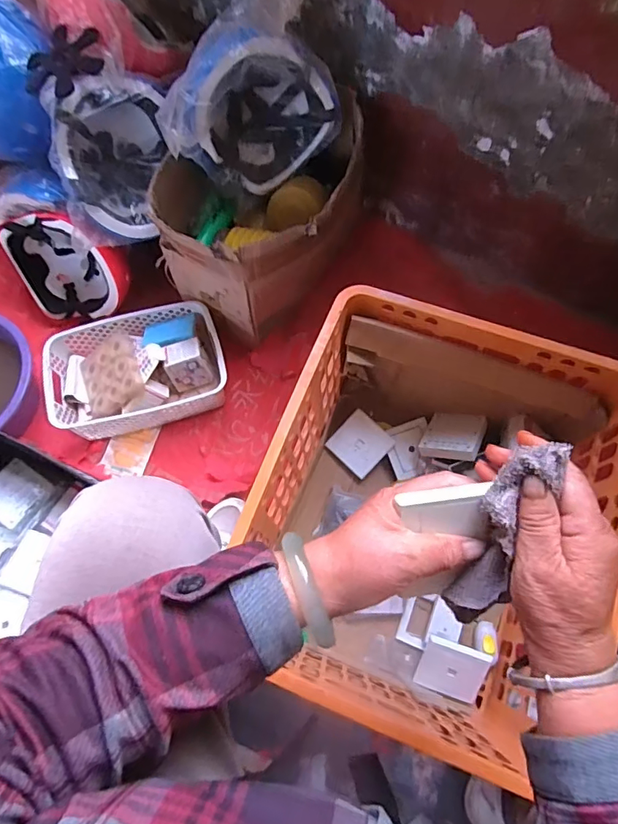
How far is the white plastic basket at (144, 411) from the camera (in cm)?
86.7
